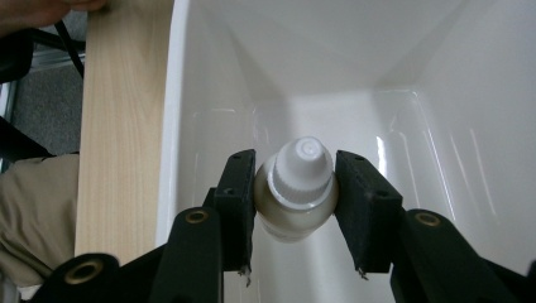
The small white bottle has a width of 30 mm.
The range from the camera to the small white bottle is 82 mm.
